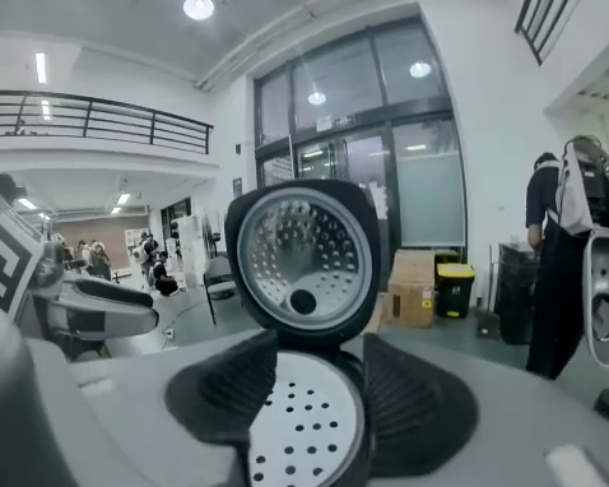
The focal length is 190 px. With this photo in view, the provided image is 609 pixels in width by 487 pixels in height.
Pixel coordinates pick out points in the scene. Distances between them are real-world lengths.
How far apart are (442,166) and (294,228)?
266.4 centimetres

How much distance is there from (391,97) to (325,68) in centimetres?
137.7

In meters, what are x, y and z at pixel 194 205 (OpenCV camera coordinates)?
(-2.848, -0.950, 4.583)

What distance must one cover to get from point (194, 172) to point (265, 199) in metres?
4.117

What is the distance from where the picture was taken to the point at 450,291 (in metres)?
1.652

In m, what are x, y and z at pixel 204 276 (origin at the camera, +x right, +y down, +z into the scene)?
(-1.274, 0.414, 2.308)

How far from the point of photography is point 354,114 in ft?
8.013

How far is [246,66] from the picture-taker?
10.076 ft

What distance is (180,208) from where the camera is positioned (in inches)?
208.24

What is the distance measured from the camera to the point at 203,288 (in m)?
3.683

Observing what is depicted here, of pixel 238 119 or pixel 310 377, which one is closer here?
pixel 310 377

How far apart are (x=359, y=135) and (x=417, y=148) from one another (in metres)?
0.851

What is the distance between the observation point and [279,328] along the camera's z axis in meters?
0.327

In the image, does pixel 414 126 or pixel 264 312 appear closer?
pixel 264 312

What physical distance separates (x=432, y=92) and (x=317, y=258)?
3.129m

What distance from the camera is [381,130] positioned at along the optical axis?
7.703 feet

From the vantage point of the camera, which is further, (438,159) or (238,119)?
(238,119)

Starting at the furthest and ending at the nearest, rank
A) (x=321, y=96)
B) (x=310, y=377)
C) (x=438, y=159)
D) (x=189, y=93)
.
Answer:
(x=189, y=93) > (x=321, y=96) > (x=438, y=159) > (x=310, y=377)

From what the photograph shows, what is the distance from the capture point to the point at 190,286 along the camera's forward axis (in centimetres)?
416.7

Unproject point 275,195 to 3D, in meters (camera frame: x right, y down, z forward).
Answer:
(-0.044, -0.072, 0.283)

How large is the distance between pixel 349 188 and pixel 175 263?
622.0cm

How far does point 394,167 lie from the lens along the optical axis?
2338mm

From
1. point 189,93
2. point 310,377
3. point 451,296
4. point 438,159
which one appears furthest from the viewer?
point 189,93
